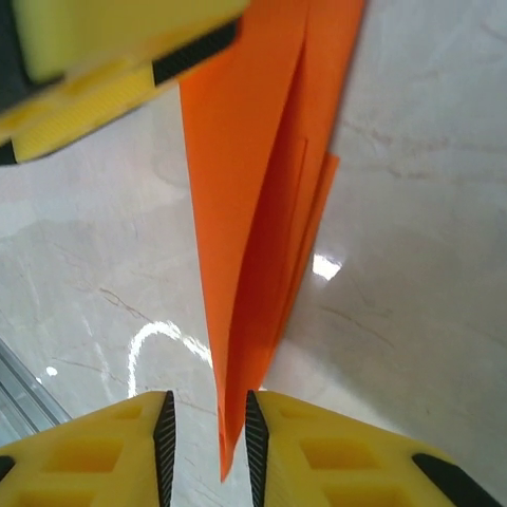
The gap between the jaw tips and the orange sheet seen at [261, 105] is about 0.071 m.
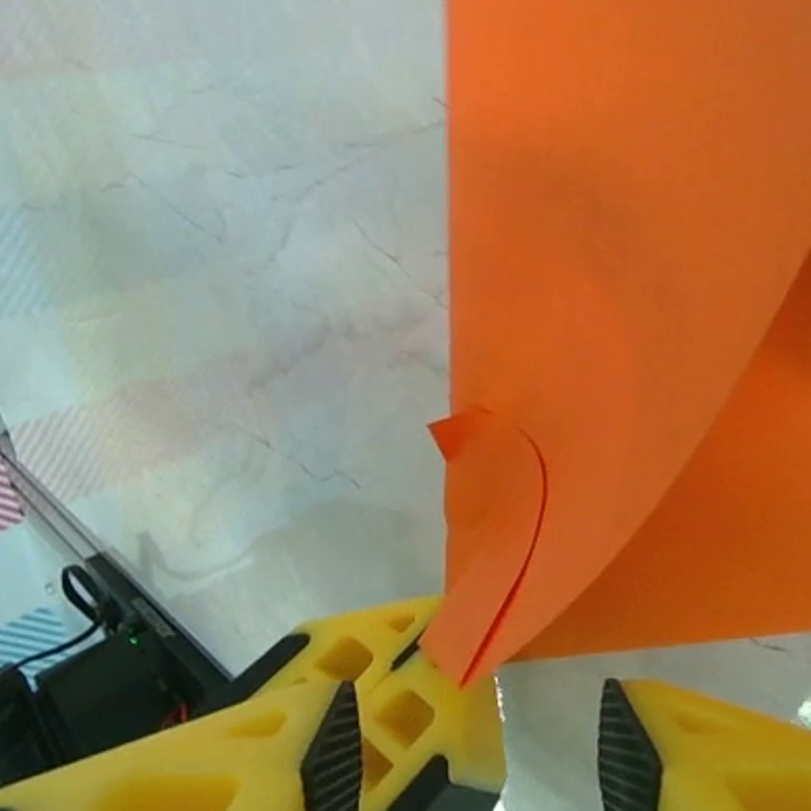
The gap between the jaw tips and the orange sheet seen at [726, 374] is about 0.067 m.
